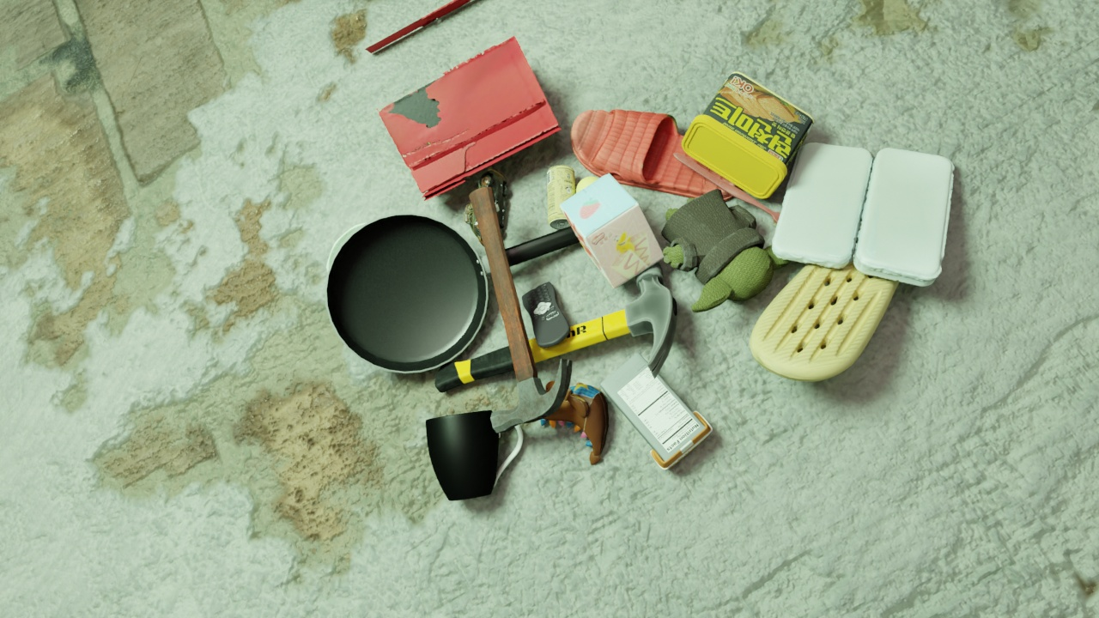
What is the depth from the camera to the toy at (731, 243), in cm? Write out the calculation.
Opposite edges: (692, 199), (748, 299)
Real span across the view: about 14.1 cm
Span in the image = sqrt((748 - 692)^2 + (299 - 199)^2) = 115 px
Focal length: about 790 px
Depth = focal length * real span / span in the image = 790 * 14.1 / 115 = 96.9 cm
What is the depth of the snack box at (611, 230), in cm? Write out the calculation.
Opposite edges: (584, 187), (639, 274)
Real span across the view: about 12.9 cm
Span in the image = sqrt((639 - 584)^2 + (274 - 187)^2) = 103 px
Depth = focal length * real span / span in the image = 790 * 12.9 / 103 = 98.9 cm
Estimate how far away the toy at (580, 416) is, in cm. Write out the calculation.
Opposite edges: (546, 415), (601, 459)
Real span across the view: about 8.7 cm
Span in the image = sqrt((601 - 546)^2 + (459 - 415)^2) = 70 px
Depth = focal length * real span / span in the image = 790 * 8.7 / 70 = 98.2 cm
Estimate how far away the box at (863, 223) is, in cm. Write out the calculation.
Opposite edges: (785, 192), (947, 224)
Real span across the view: about 19.8 cm
Span in the image = sqrt((947 - 785)^2 + (224 - 192)^2) = 165 px
Depth = focal length * real span / span in the image = 790 * 19.8 / 165 = 94.8 cm
